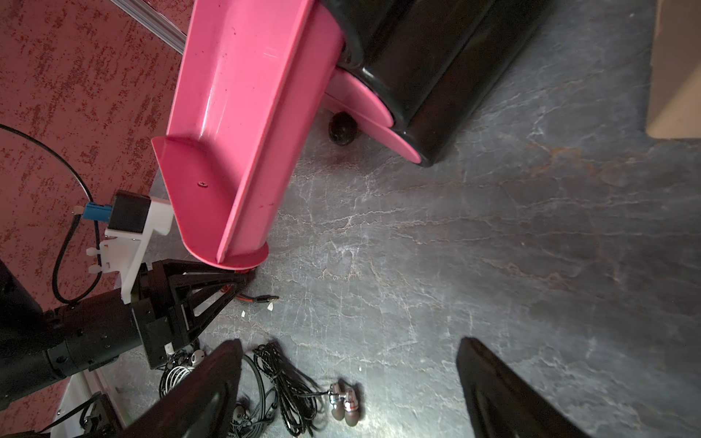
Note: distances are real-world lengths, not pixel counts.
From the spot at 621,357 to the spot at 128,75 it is 90.5 centimetres.
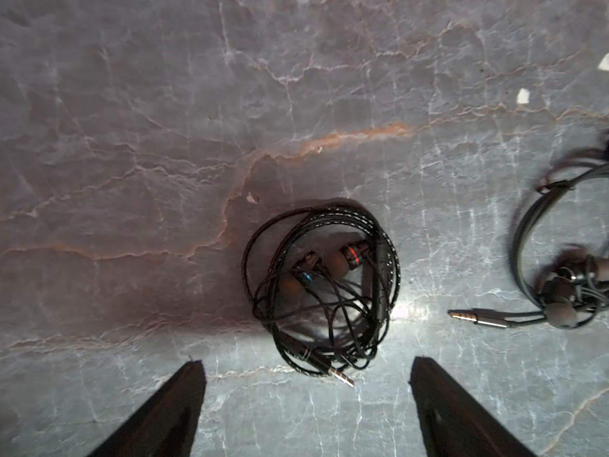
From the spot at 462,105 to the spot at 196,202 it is 13.7 centimetres.
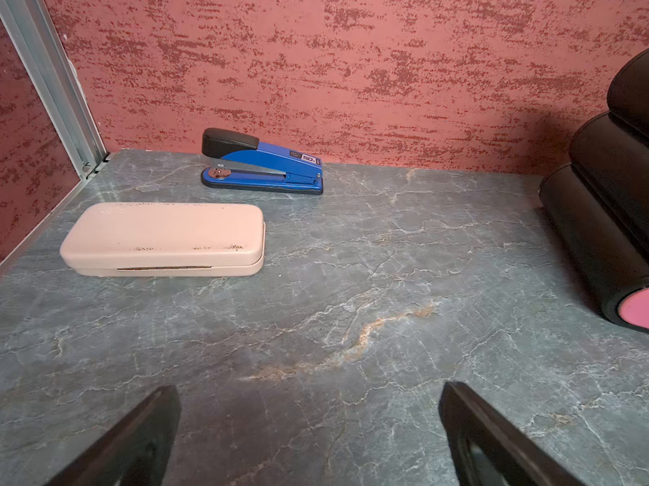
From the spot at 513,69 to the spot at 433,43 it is 12.6 centimetres.
